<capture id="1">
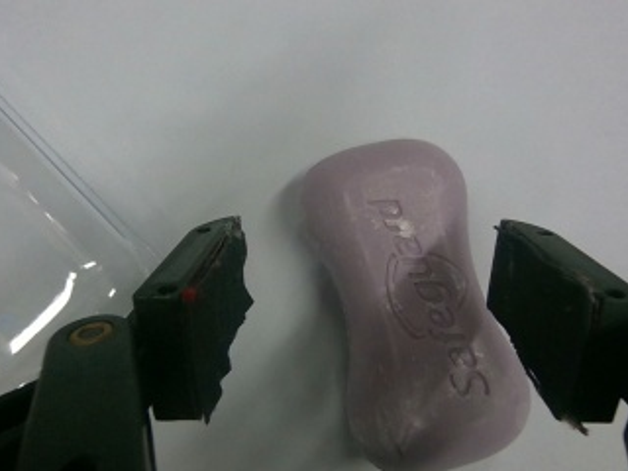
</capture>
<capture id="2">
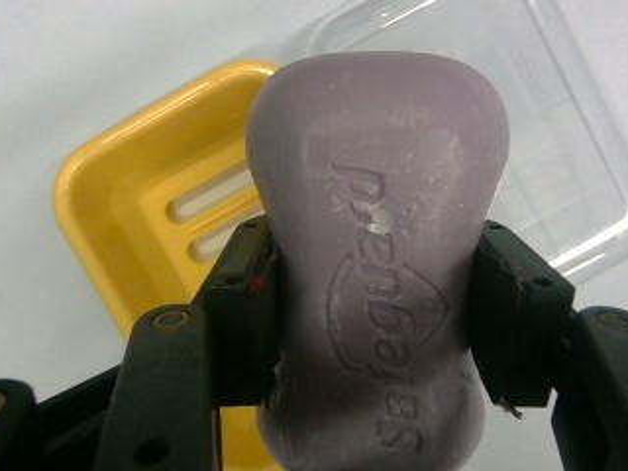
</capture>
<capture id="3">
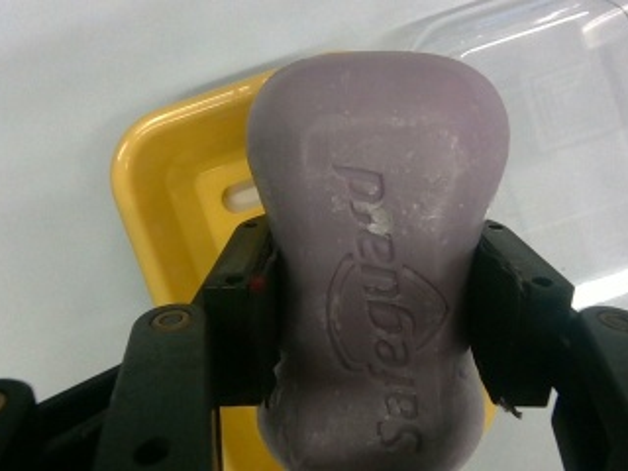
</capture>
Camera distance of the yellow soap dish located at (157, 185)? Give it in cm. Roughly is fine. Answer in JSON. {"answer_cm": 14}
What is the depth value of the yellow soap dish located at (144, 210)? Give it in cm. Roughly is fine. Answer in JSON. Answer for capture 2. {"answer_cm": 16}
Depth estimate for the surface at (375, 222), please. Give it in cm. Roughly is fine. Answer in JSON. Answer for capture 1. {"answer_cm": 11}
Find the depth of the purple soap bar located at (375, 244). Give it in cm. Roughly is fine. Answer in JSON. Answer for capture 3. {"answer_cm": 7}
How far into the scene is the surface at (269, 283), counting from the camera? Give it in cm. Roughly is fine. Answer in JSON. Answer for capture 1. {"answer_cm": 14}
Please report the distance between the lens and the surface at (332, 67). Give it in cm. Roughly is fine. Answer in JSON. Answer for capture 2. {"answer_cm": 7}
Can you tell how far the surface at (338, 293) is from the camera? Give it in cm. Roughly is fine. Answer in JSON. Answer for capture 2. {"answer_cm": 7}
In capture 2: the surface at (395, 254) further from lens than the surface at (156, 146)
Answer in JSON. {"answer": false}
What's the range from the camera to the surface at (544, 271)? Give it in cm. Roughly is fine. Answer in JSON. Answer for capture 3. {"answer_cm": 7}
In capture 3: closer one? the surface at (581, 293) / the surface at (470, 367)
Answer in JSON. {"answer": "surface at (470, 367)"}
